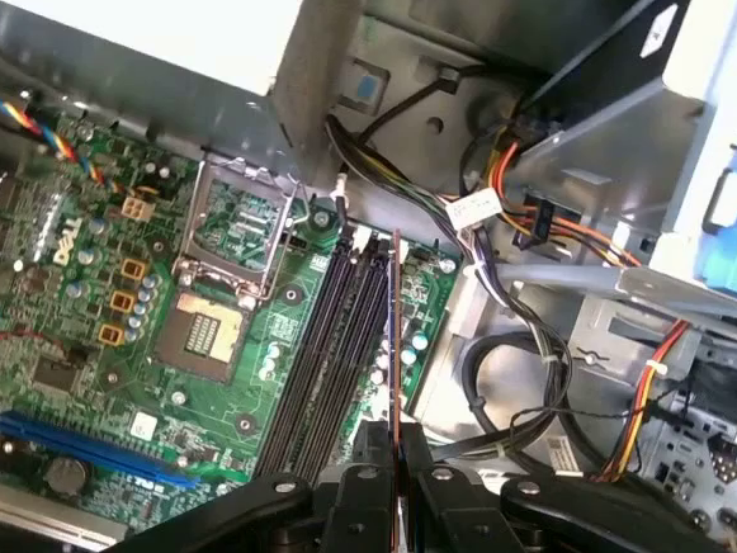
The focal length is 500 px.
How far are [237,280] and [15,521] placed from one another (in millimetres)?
169

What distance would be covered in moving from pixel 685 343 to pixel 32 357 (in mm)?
333

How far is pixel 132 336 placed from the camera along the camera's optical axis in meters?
0.26

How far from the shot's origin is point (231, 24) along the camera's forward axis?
123 mm

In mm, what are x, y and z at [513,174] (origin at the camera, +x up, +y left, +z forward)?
(51, -72, 250)

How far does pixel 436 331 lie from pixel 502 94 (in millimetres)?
137

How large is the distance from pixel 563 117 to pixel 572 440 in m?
0.16

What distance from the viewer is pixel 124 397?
267 millimetres

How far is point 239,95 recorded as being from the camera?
0.13m

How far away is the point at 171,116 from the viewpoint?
0.21 m

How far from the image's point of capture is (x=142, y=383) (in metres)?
0.27

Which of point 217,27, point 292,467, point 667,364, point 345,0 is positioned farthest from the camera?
point 292,467

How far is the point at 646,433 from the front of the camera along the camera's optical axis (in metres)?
0.29

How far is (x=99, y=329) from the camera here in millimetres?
264

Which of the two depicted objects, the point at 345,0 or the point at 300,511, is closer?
the point at 300,511

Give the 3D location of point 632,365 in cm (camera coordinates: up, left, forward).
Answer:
(-4.2, -12.4, 23.6)

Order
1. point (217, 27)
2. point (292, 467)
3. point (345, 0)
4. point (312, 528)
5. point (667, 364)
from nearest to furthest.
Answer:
1. point (312, 528)
2. point (217, 27)
3. point (345, 0)
4. point (667, 364)
5. point (292, 467)

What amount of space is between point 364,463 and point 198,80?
0.11m

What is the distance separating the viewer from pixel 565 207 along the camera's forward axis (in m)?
0.28

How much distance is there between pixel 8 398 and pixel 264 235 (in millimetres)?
165

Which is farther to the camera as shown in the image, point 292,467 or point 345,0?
point 292,467

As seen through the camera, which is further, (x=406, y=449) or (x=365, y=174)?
(x=365, y=174)

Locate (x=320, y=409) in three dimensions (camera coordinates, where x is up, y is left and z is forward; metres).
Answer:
(-0.071, 0.026, 0.268)
